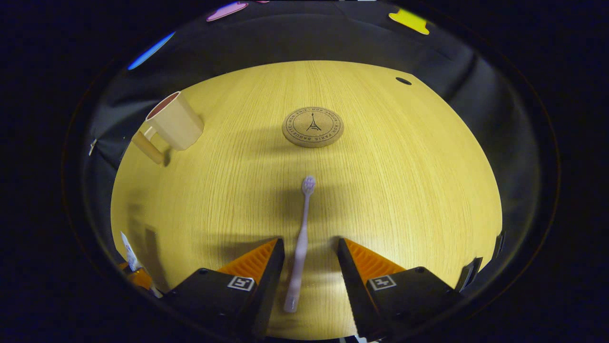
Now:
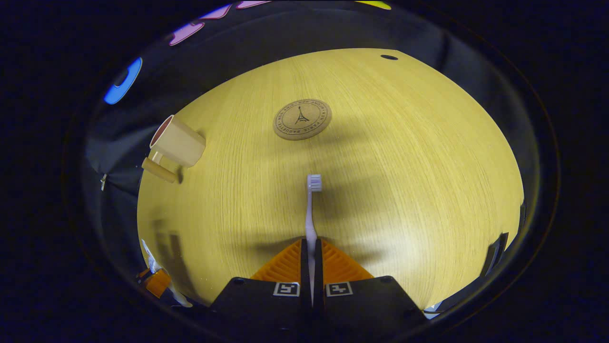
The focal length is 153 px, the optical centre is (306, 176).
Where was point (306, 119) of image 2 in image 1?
[318, 128]
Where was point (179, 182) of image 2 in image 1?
[164, 164]
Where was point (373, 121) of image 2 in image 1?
[381, 143]
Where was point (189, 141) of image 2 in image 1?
[188, 123]
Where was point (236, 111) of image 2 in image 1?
[244, 103]
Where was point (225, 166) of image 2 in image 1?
[221, 158]
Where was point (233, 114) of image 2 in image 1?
[240, 105]
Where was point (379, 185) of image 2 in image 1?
[379, 204]
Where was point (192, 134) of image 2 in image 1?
[193, 116]
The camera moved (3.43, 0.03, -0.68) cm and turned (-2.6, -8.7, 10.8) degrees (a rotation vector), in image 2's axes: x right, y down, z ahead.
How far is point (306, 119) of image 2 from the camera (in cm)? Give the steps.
Same point in image 1: (318, 128)
Lens distortion: too large to triangulate
Estimated depth: about 22.5 cm
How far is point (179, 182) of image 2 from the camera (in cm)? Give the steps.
Same point in image 1: (164, 164)
Lens distortion: too large to triangulate
Estimated depth: about 25.1 cm
